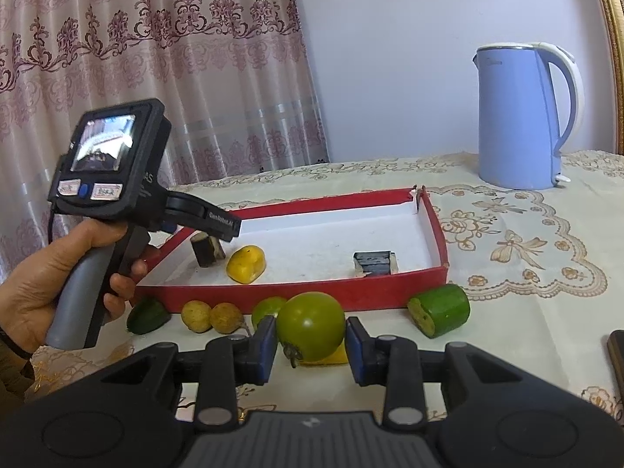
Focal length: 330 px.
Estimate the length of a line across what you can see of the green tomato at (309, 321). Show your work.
Real size ≈ 3.1 cm
Edge pixels: (303, 293), (318, 362)
Size in pixels = √((318 − 303)² + (362 − 293)²) = 71 px
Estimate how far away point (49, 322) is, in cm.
17.0
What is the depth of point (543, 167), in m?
0.396
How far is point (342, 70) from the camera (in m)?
1.256
